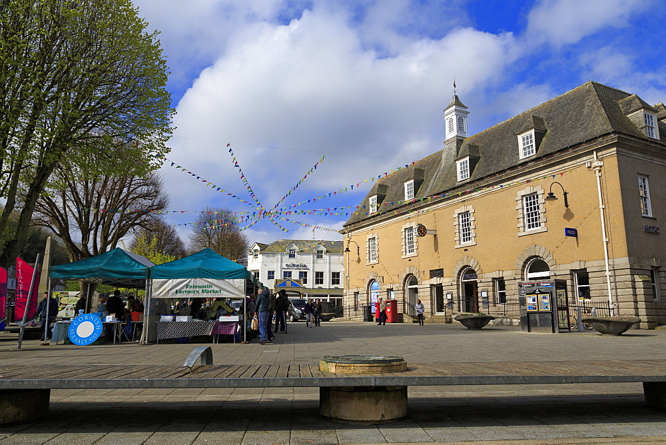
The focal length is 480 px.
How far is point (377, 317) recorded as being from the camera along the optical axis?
2962 centimetres

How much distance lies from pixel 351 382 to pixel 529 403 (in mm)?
2657

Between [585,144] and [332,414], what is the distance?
2160 cm

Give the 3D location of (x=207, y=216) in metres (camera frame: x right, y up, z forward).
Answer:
(-14.02, 0.63, 53.66)

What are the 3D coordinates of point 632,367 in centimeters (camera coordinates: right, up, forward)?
(314, -152, 504)

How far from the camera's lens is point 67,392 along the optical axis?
639 cm

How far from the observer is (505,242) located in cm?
2566

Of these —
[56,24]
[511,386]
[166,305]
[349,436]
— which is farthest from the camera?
[166,305]

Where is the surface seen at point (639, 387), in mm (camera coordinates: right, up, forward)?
(4291, -2312, 6738)

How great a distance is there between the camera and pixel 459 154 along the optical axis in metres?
30.1

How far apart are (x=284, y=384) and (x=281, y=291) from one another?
15177 mm

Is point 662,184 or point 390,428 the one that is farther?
point 662,184

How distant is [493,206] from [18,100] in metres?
22.2

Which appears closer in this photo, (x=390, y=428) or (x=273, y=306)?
(x=390, y=428)

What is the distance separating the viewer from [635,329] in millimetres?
20000

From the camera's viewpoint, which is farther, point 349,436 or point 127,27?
point 127,27

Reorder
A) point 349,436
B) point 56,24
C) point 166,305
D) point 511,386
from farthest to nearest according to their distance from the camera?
point 166,305, point 56,24, point 511,386, point 349,436

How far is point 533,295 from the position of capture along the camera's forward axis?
18.2m

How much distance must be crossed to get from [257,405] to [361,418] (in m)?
1.49

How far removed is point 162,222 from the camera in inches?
1810

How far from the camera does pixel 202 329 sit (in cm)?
1480

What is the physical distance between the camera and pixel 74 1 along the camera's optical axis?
15039 mm

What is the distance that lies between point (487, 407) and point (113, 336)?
13452 mm
